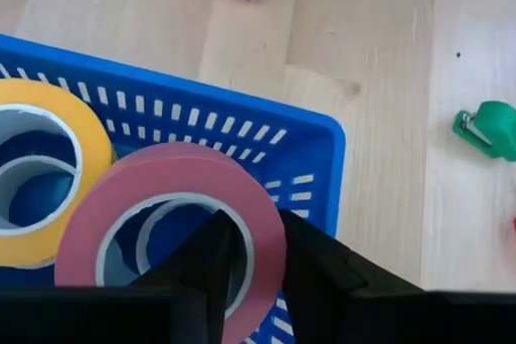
Still short of the green stapler after the jaws advance 5.6 centimetres straight ahead?
1. No
2. Yes
-> 2.
lateral delta fingertips to the yellow tape roll
1. right: 10 centimetres
2. left: 10 centimetres
-> 2.
Find the gripper displacement, left-right and up-down in the camera view, that aligns it with the blue slotted plastic basket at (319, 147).
1. left: 3 centimetres, up: 2 centimetres
2. right: 3 centimetres, up: 2 centimetres
-> 2.
Which side of the fingers is the green stapler on, and how far over?
1. left: 15 centimetres
2. right: 15 centimetres
-> 2.
Along the approach direction, how far is the yellow tape roll past the fingertips? No need to be exact.
-> 2 centimetres
wrist camera: gripper needs up or down to point at the green stapler?
1. down
2. up
-> 2.
